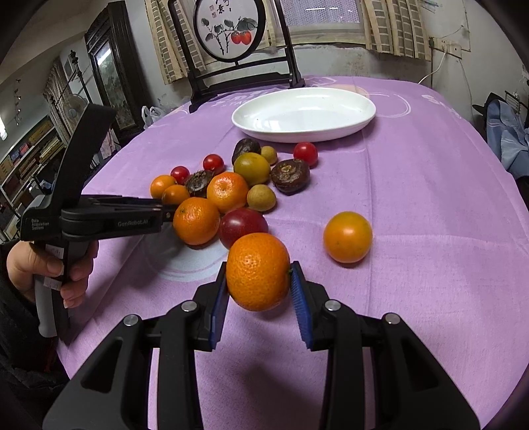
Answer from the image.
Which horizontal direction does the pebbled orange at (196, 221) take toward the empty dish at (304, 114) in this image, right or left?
right
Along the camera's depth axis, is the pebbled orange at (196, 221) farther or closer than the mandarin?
farther
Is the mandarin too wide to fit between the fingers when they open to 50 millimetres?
No.
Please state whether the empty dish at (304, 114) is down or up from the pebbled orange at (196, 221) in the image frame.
up
